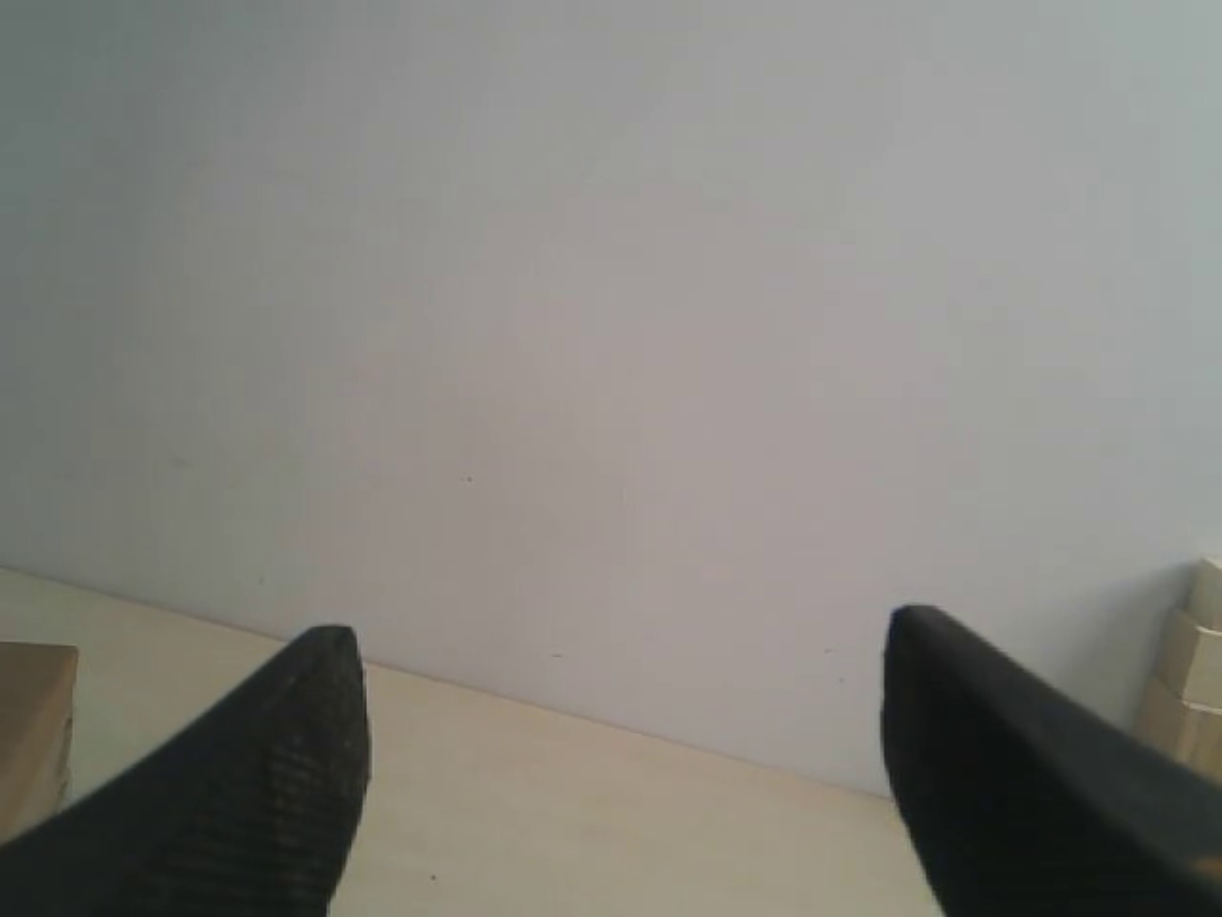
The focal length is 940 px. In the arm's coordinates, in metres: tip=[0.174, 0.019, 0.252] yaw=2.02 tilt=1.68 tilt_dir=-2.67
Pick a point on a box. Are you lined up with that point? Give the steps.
Box: at (35, 734)
Going straight down, the gripper lands: below the image
Error right in the image ≈ -0.195 m
Error up in the image ≈ 0.246 m
Image right, in the arm's axes = (cos(yaw), sin(yaw)) = (cos(2.02), sin(2.02)) = (-0.434, 0.901)
Image up, in the arm's axes = (-sin(yaw), cos(yaw)) = (-0.901, -0.434)
Move = error right · image right + error up · image up = -0.195 · (-0.434, 0.901) + 0.246 · (-0.901, -0.434) = (-0.137, -0.282) m
Goal = tip + move = (0.174, 0.019) + (-0.137, -0.282) = (0.037, -0.263) m
Distance to move = √((-0.137)² + (-0.282)²) = 0.314 m
Lined up (within 0.02 m)? 0.314 ≥ 0.02, so no
